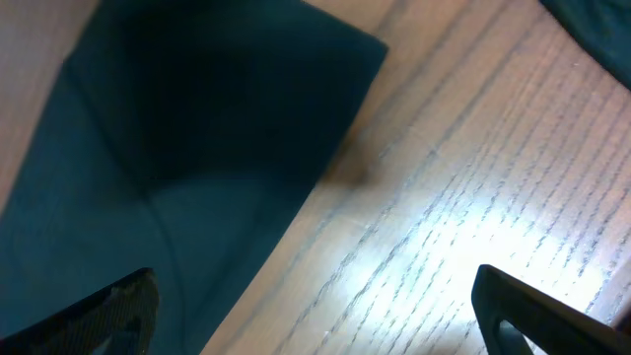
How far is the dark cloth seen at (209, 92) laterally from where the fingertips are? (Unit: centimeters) Probably 4.9 cm to the left.
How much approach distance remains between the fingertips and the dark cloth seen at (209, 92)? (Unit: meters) 0.080 m more.
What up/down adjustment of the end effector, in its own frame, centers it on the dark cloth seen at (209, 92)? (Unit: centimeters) You'd move 4.5 cm up.
